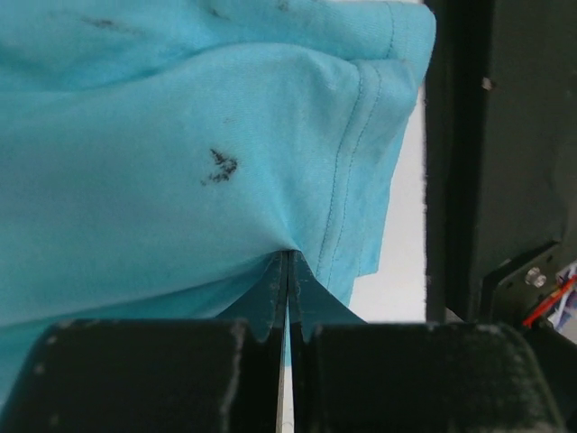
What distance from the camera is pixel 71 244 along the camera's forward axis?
0.106m

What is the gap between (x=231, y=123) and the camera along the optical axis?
11.3 cm

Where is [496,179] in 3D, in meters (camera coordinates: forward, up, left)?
(0.189, 0.021, -0.111)

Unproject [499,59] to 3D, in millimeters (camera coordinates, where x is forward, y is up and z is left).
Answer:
(154, 71, -91)

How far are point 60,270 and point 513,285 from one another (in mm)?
262

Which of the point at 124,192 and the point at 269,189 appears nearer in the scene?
the point at 124,192

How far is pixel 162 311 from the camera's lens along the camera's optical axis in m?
0.129

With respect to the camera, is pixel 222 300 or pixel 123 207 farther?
pixel 222 300

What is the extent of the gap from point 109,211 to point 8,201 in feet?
0.082

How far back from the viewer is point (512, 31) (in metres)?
0.150

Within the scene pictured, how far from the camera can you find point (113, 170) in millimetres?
103

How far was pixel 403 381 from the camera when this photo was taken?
0.101 feet

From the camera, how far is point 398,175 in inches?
6.34

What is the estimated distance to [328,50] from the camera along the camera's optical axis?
0.400ft

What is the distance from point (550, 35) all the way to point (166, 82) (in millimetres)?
173

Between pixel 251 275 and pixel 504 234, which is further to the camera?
pixel 504 234

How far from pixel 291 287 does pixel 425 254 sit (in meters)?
0.122
